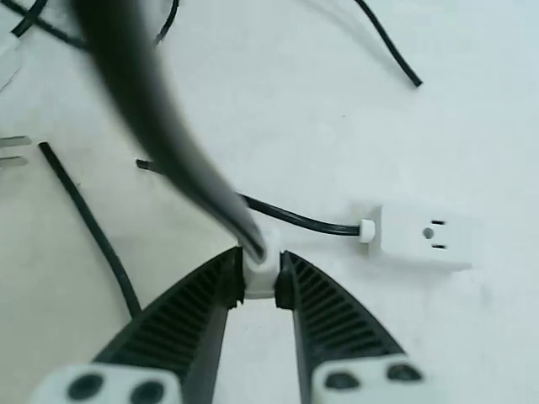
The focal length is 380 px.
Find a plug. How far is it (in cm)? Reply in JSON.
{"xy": [416, 236], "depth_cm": 18.4}
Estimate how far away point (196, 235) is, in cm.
19.8
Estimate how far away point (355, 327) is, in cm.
9.1
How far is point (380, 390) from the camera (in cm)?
7.1
